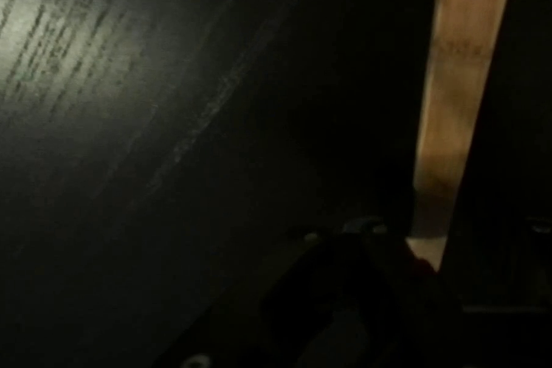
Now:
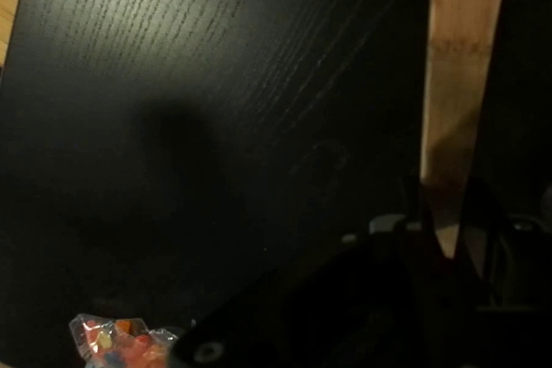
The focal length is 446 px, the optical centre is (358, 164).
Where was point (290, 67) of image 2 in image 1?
[70, 151]
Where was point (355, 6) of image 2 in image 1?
[199, 39]
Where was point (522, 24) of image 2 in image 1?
[513, 87]
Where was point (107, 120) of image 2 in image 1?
out of view
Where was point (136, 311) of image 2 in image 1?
out of view
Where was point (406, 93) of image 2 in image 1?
[304, 203]
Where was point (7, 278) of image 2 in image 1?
out of view
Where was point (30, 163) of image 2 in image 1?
out of view
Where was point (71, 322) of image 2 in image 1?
out of view
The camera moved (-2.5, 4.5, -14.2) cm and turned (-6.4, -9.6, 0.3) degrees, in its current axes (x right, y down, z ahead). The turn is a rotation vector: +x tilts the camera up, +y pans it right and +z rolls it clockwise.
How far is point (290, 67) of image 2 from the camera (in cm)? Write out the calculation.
Match in image 1: (70, 151)
Lens distortion: small
With the camera's turn undone = (70, 151) rotated by (6.4, 9.6, -0.3) degrees = (164, 105)
Shift in x = 164 - 290 = -126 px
Pixels from centre = 164 - 358 = -194 px
Depth = (focal length * move right - pixels from centre * move ahead) / shift = (446 * (-2.5) - (-194) * (-14.2)) / (-126) = (-1115 - 2754.8) / (-126) = -3869.8 / (-126) = 30.7 cm
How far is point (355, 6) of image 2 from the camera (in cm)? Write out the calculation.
Match in image 1: (199, 39)
Lens distortion: small
With the camera's turn undone = (199, 39) rotated by (6.4, 9.6, -0.3) degrees = (274, -9)
Shift in x = 274 - 355 = -81 px
Pixels from centre = 274 - 358 = -84 px
Depth = (focal length * move right - pixels from centre * move ahead) / shift = (446 * (-2.5) - (-84) * (-14.2)) / (-81) = (-1115 - 1192.8) / (-81) = -2307.8 / (-81) = 28.5 cm
